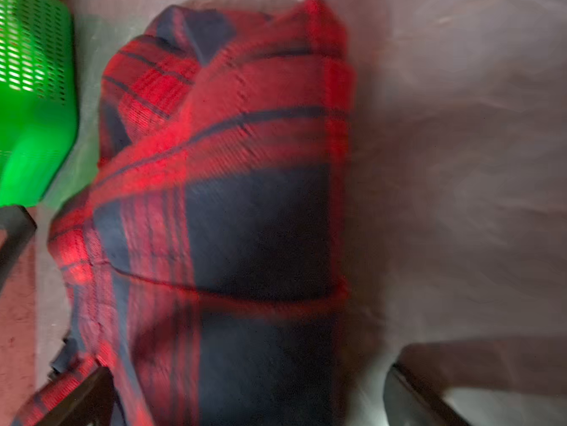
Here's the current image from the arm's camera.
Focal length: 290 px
### Does the distance from the fingertips to the green perforated basket located at (23, 83), in a straight line, come to more than 19 centimetres? Write 1 for yes and 0 for no.
1

### To bring the green perforated basket located at (23, 83) over to the plaid, does the robot need to move it down or up in the image?
down

### On which side of the plaid do the gripper's jaws appear in the photo, left or right?
right

